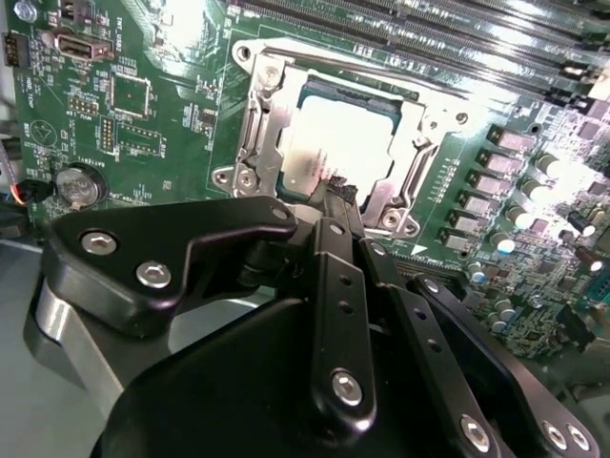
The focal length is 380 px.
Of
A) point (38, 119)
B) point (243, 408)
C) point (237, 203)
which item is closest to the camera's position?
point (243, 408)

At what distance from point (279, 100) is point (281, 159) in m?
0.025

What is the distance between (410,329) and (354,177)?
9.3 cm

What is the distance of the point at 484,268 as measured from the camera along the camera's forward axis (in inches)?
7.64

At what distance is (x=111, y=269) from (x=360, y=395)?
0.163ft

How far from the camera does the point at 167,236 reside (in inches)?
3.27

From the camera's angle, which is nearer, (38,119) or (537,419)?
(537,419)

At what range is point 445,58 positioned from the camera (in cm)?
14.6

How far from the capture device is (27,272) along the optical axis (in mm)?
184

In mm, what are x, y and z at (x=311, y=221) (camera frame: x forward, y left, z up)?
(129, -2, 2)

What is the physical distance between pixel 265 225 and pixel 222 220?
0.50 inches

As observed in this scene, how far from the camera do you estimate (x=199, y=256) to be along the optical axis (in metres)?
0.090

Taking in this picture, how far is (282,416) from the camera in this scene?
62mm

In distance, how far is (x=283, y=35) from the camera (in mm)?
147

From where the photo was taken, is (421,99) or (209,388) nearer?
(209,388)

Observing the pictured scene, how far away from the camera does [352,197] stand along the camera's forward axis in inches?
6.19

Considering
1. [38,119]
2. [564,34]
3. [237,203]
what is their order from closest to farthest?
[237,203]
[564,34]
[38,119]

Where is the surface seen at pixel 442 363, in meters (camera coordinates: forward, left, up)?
(0.079, -0.029, -0.029)

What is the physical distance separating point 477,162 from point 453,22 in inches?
2.34

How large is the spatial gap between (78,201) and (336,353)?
167 mm

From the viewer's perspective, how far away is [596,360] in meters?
0.191

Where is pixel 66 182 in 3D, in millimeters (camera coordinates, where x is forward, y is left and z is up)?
(178, 113, 21)

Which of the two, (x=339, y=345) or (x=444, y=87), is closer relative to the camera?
(x=339, y=345)
